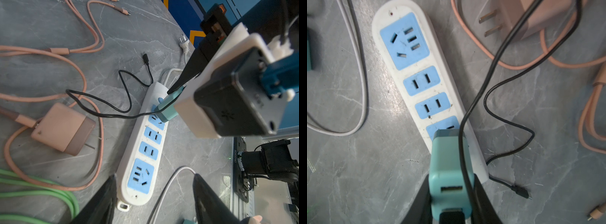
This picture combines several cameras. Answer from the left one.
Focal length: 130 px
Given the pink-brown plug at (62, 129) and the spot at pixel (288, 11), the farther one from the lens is the pink-brown plug at (62, 129).
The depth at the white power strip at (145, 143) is 0.19 m.
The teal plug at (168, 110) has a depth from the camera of 0.18 m.
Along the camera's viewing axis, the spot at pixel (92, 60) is 0.21 m out.
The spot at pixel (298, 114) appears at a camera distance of 0.52 m.
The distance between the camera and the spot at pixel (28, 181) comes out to 0.13 m.
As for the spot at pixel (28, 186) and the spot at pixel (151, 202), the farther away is the spot at pixel (151, 202).
